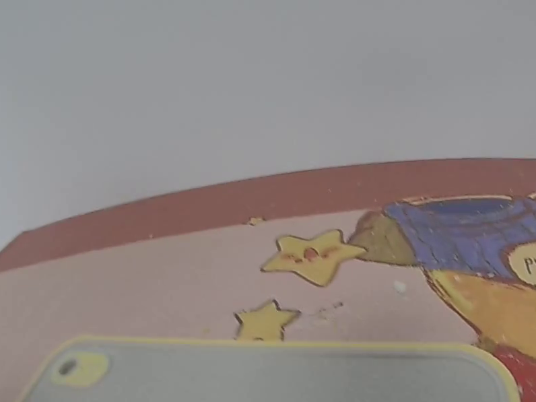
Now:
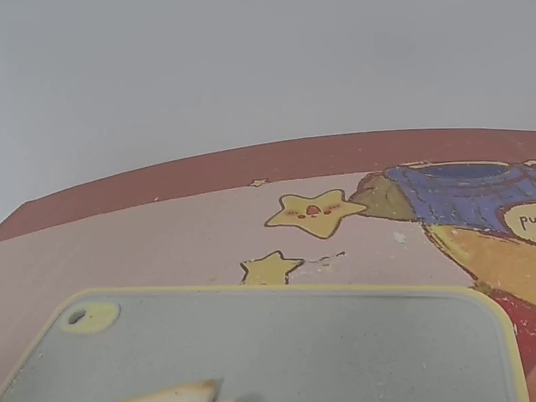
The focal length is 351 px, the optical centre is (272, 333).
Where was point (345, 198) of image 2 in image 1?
[344, 240]
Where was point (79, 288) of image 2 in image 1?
[72, 332]
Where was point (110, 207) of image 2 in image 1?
[104, 242]
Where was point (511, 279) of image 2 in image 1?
[516, 332]
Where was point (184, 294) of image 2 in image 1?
[177, 347]
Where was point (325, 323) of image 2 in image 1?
[322, 386]
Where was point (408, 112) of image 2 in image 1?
[406, 143]
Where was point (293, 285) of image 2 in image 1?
[289, 342]
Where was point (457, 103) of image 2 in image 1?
[456, 132]
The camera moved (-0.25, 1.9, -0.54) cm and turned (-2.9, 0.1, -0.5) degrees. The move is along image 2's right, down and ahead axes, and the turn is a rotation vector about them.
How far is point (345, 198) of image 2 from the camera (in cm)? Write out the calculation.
Match in image 1: (344, 240)
Lens distortion: too large to triangulate
Depth by eye ≈ 22.7 cm
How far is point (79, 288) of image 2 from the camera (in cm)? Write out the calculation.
Match in image 1: (72, 332)
Lens distortion: too large to triangulate
Depth by eye ≈ 23.1 cm
